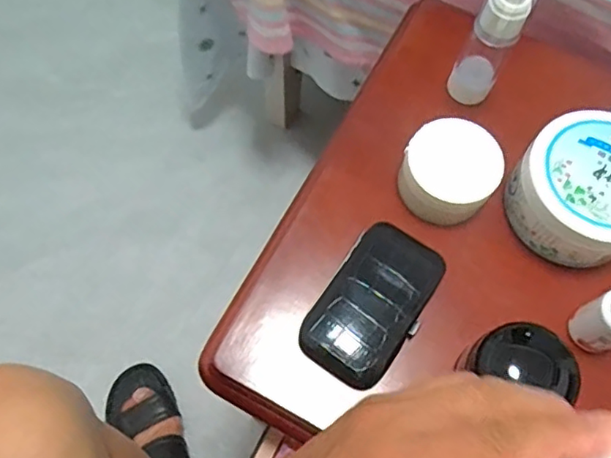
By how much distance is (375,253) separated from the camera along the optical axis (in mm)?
407

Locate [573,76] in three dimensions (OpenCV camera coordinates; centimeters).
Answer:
(22.6, -12.9, 50.2)

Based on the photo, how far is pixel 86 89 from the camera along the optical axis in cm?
113.3

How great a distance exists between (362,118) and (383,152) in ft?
0.117

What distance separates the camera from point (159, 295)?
0.900 m

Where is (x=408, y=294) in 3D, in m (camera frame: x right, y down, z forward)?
(0.069, 0.044, 0.394)

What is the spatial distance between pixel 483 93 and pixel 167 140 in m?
0.697

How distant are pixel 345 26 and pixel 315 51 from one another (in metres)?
0.089

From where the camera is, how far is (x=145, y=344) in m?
0.865

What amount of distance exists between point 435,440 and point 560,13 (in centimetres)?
41.7

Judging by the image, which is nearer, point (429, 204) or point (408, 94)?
point (429, 204)

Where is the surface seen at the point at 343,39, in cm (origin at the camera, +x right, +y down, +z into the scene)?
(4.3, -21.6, 67.3)

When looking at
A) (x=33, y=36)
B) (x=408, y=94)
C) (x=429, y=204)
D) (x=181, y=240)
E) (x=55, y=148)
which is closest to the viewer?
(x=429, y=204)

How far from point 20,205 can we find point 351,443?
0.925 m

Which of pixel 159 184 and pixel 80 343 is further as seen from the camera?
pixel 159 184

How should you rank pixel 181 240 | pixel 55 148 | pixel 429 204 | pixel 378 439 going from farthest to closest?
pixel 55 148 → pixel 181 240 → pixel 429 204 → pixel 378 439

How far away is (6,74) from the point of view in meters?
1.112

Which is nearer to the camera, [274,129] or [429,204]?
[429,204]

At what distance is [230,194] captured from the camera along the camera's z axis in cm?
98.3

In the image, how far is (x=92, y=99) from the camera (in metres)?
1.115

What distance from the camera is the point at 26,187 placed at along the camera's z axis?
3.314 feet

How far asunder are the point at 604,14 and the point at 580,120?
0.531ft

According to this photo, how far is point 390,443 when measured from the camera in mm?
230
